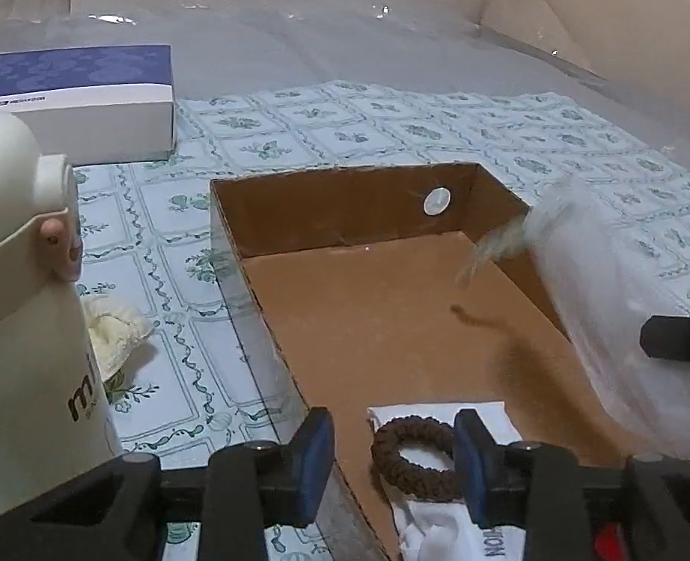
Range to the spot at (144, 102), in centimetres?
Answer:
47.7 centimetres
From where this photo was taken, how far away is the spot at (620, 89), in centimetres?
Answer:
119.5 centimetres
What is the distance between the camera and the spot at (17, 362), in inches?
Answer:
4.9 inches
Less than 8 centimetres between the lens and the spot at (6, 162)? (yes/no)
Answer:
no
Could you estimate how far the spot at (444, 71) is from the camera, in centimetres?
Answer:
97.0 centimetres
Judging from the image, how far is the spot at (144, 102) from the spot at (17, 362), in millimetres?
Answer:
411 millimetres
